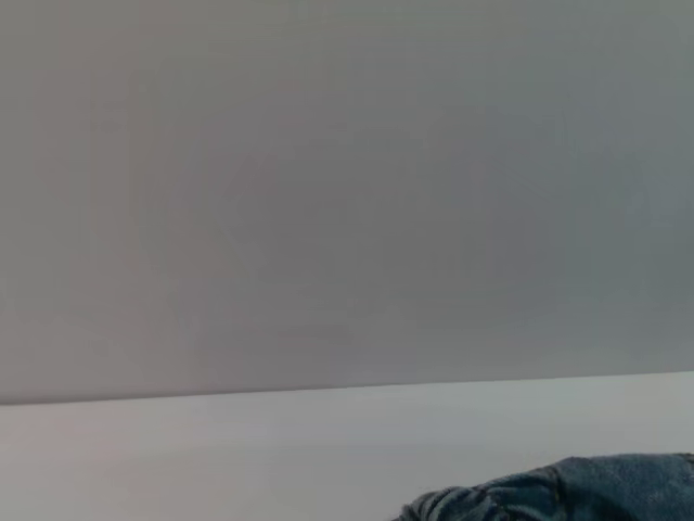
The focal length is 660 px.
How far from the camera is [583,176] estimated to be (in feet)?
1.285

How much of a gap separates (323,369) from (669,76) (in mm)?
275

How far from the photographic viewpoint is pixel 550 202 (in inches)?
15.67

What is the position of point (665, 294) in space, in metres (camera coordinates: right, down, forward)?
(0.220, 0.022, 0.452)

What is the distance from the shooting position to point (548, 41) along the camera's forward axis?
0.346 metres

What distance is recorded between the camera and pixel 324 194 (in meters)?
0.377

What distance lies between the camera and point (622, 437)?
1.459ft

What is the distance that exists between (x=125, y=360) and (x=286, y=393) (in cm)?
11.0

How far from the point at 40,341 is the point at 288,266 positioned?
0.161 m

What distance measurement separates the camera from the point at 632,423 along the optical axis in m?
0.455

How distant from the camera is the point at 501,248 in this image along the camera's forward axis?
0.413 metres

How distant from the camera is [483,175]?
1.254 ft

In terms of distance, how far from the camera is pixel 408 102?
353mm

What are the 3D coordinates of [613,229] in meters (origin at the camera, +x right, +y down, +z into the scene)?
(0.170, -0.021, 0.415)

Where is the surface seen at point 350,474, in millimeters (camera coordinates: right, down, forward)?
(7, 131, 409)

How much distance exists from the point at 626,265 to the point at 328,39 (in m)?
0.245

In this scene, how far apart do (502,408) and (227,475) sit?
0.629 ft

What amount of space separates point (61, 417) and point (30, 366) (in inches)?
1.53
